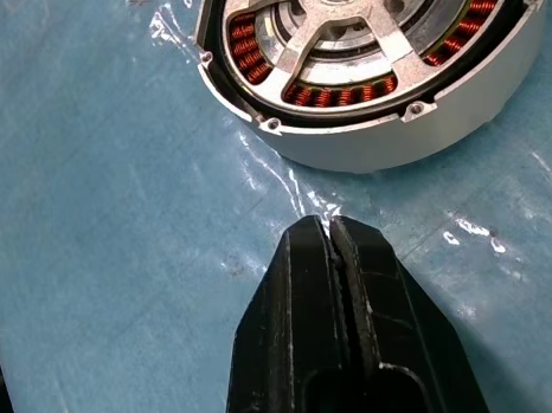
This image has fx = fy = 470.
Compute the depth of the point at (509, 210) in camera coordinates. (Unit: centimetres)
11.4
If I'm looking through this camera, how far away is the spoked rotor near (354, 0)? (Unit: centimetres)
11.3
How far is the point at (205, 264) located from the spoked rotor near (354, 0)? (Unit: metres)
0.087
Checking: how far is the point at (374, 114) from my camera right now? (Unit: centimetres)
10.5
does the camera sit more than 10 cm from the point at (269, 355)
nope
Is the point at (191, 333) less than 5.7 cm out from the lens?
nope
